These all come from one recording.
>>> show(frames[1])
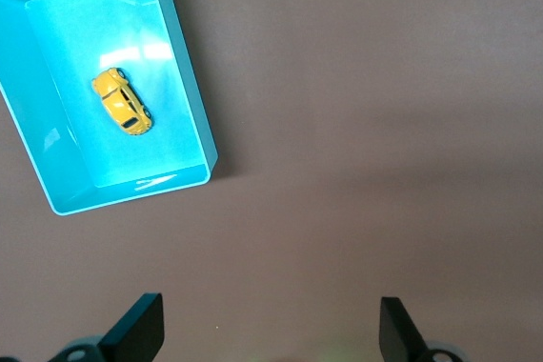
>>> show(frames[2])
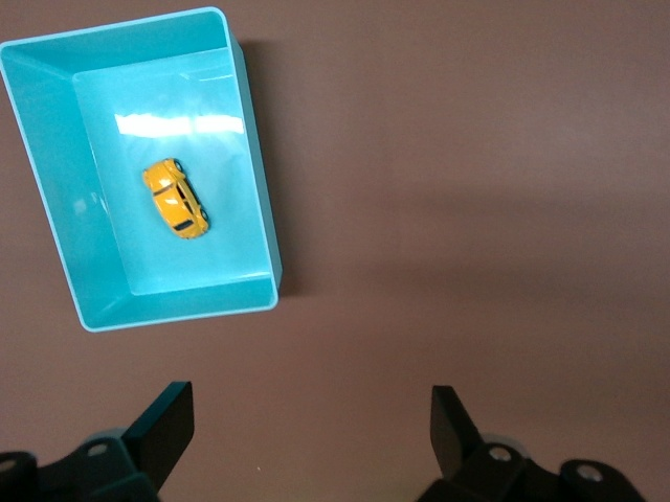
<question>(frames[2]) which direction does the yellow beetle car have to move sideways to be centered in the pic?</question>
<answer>Right.</answer>
